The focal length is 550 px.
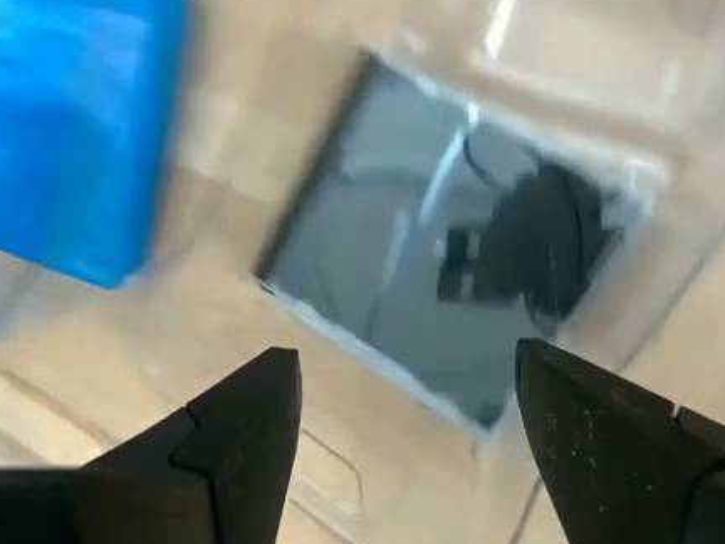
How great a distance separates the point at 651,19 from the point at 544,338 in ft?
0.496

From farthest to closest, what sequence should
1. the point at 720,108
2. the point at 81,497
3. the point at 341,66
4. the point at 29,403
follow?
the point at 29,403
the point at 341,66
the point at 720,108
the point at 81,497

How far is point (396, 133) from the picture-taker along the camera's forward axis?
0.914ft

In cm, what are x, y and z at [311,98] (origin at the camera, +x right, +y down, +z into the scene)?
(-2.8, -9.4, 29.7)

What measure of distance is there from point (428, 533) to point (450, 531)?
0.012m

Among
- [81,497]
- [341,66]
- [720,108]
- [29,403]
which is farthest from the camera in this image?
[29,403]

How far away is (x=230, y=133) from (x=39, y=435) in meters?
0.262

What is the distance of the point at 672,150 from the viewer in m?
0.242

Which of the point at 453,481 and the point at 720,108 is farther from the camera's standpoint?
the point at 453,481

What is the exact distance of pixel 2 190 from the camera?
13.21 inches

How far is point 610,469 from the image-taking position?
0.075m

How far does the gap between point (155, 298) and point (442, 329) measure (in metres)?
0.182

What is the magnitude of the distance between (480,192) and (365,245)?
66 millimetres

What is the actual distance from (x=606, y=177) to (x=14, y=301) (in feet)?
1.270

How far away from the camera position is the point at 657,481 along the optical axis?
0.216 feet

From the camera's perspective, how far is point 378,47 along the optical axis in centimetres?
28.1

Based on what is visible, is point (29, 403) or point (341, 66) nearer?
point (341, 66)

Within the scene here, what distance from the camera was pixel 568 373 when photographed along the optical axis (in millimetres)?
89

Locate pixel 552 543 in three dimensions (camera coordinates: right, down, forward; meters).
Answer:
(0.098, 0.139, 0.281)

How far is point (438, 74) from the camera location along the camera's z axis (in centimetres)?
27.1

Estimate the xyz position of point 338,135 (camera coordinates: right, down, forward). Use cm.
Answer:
(-1.3, -7.3, 29.3)

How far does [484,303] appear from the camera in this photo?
274mm
